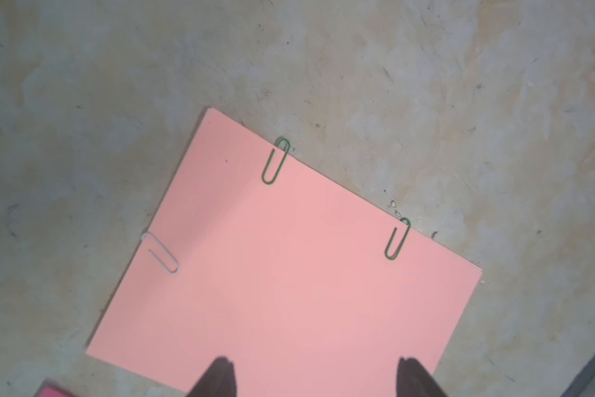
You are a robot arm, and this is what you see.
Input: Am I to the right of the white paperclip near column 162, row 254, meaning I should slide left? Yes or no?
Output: Yes.
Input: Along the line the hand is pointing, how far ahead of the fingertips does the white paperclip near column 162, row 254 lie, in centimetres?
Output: 8.0 centimetres.
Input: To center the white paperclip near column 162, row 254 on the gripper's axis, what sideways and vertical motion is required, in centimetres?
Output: Left: 8.1 centimetres, then down: 2.1 centimetres.
